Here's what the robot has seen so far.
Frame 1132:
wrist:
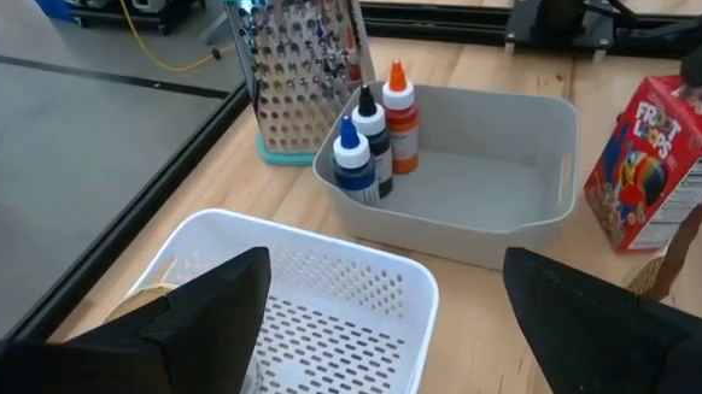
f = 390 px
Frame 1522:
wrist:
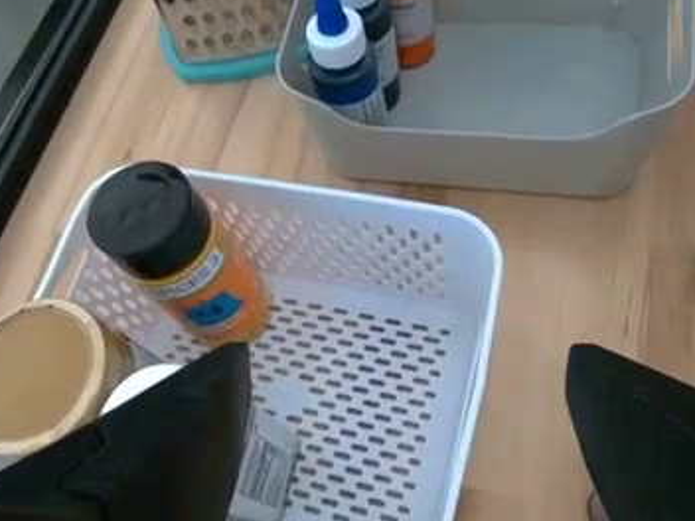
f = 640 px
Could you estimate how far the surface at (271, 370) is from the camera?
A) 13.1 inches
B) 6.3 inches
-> A
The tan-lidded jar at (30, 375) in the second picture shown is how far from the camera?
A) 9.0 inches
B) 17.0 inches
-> A
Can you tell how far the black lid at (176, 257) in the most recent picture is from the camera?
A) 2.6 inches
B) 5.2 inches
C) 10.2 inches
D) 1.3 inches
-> C
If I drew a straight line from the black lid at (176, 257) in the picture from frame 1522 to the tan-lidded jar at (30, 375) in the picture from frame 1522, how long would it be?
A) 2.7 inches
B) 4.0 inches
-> A
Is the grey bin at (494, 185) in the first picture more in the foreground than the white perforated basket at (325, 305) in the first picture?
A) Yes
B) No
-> B
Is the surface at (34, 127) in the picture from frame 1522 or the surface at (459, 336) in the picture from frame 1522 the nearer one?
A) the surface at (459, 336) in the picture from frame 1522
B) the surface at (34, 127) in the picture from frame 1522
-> A
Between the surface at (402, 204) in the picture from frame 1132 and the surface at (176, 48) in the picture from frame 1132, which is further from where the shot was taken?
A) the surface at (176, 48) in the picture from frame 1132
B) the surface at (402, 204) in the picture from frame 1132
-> A
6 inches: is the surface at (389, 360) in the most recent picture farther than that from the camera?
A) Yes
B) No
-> A
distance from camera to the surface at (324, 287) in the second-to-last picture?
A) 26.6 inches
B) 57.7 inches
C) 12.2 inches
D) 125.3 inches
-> C
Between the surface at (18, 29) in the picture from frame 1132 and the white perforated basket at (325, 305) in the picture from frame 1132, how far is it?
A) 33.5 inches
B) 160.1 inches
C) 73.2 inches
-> B
